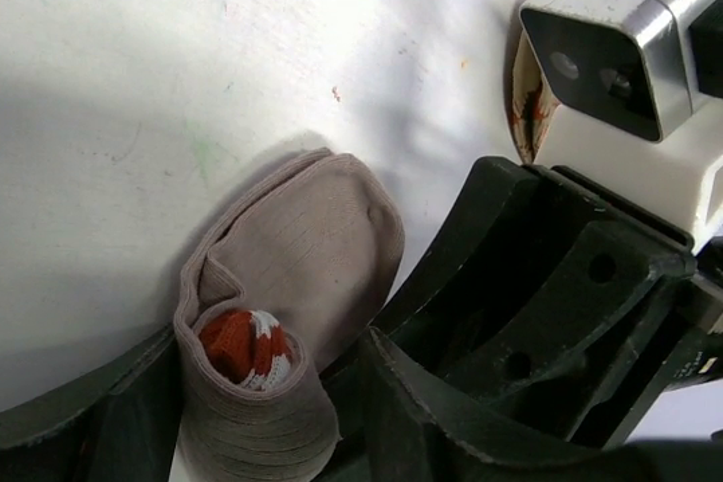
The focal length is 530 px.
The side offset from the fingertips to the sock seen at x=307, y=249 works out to 1.1 cm right.
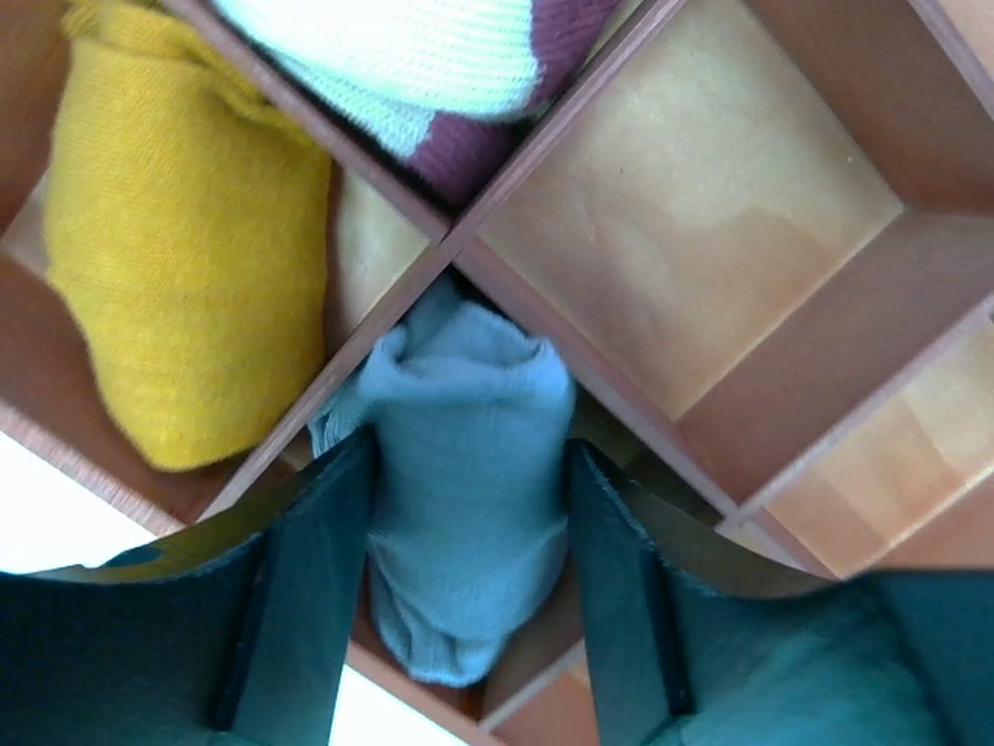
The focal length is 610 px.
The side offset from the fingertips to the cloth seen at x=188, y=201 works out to 5.0 cm left.
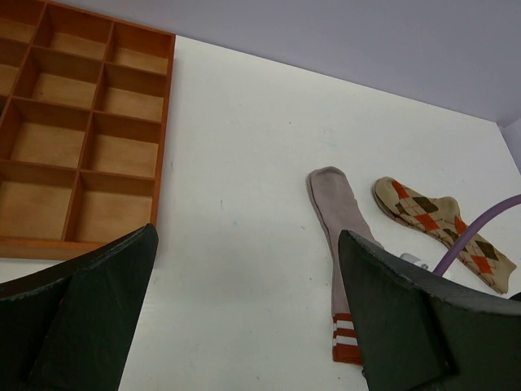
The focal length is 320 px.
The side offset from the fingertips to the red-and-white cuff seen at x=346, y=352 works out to 11.8 cm right.
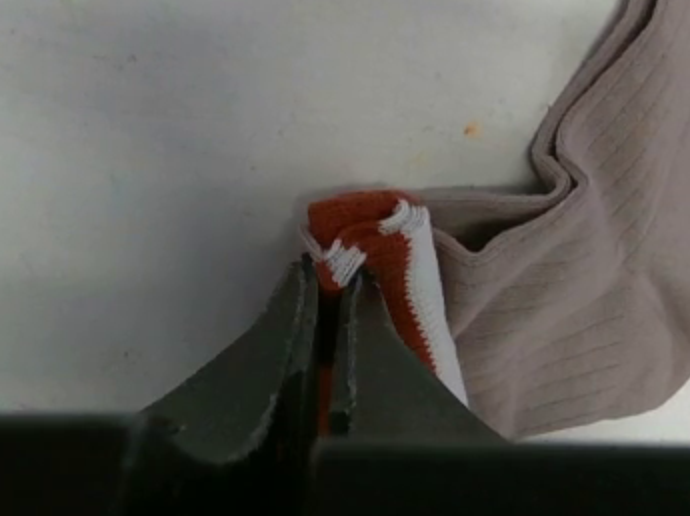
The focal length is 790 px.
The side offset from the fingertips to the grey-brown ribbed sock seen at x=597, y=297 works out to 6.5 cm right.
